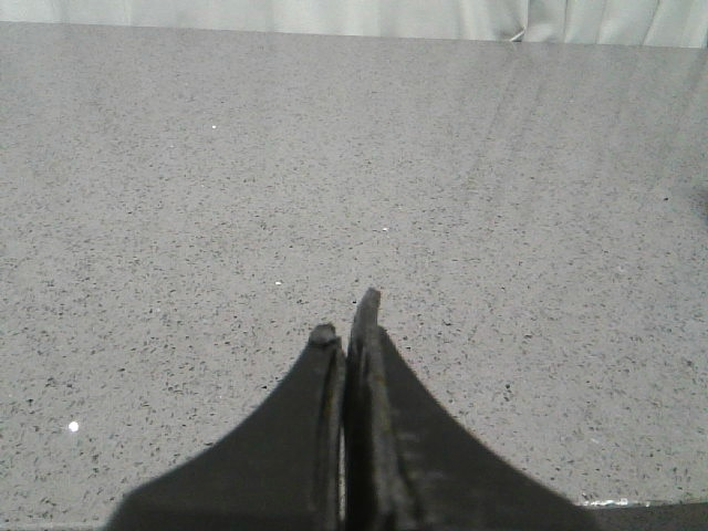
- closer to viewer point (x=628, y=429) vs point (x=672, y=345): Point (x=628, y=429)
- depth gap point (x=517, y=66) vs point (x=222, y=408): 41.2 cm
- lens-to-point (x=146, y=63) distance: 62.4 cm
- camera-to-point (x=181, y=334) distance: 30.9 cm
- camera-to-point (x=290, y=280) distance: 34.9 cm
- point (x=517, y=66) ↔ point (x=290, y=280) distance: 48.1 cm
